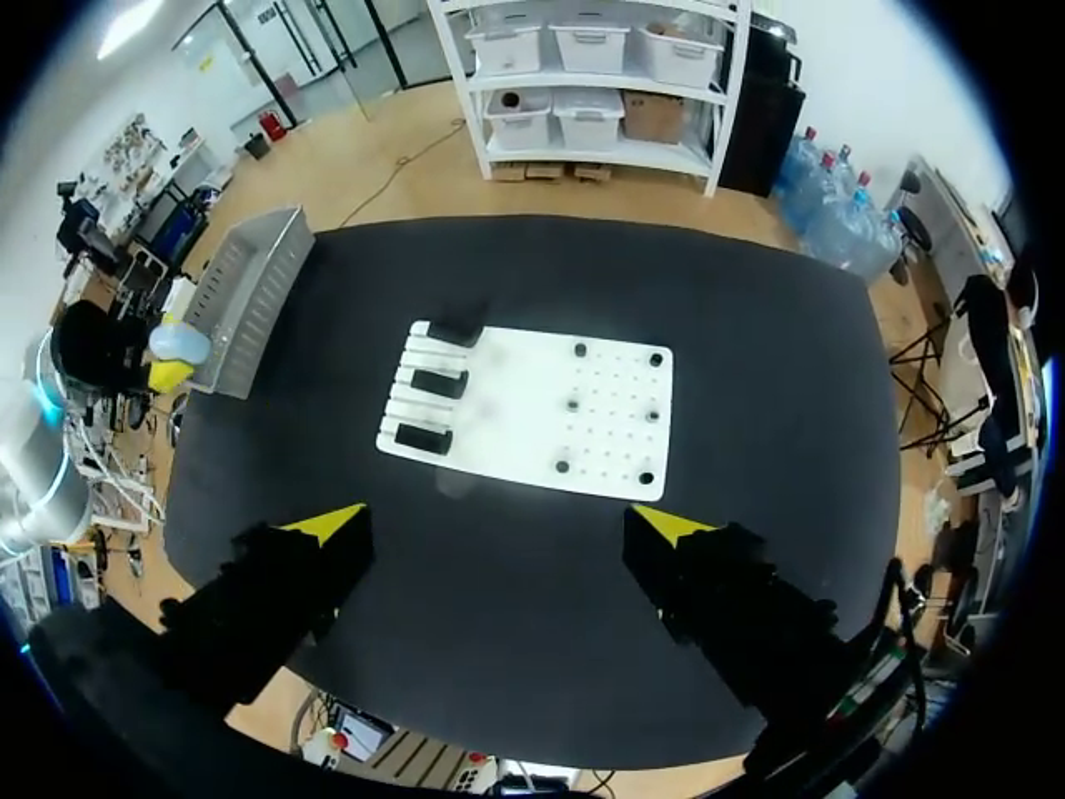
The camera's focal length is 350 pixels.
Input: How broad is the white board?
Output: 15.4 cm.
